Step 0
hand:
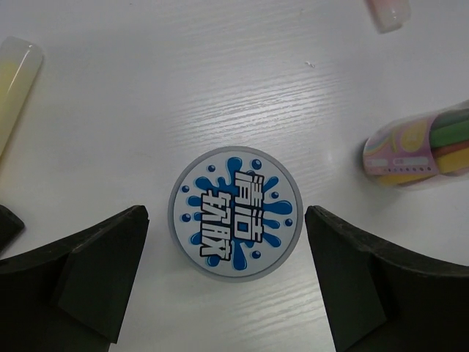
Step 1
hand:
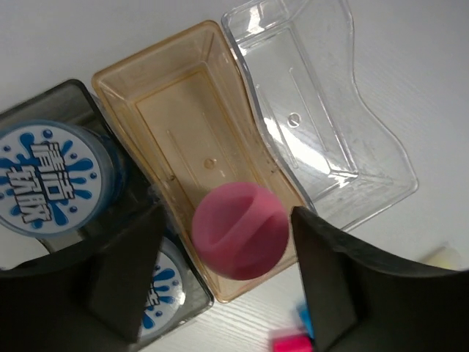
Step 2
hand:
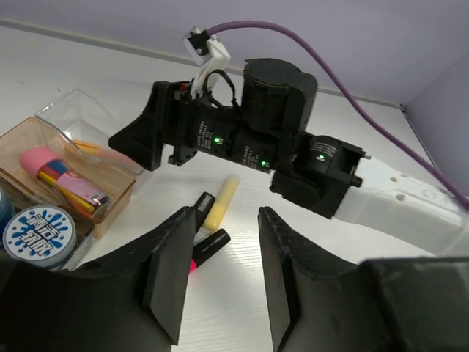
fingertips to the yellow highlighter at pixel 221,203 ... 31.2 centimetres.
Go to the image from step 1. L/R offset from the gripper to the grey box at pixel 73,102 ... Left: 8.3 centimetres.
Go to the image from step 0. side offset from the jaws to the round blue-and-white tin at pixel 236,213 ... Right: 0.6 centimetres.
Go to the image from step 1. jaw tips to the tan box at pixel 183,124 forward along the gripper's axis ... 9.6 centimetres.
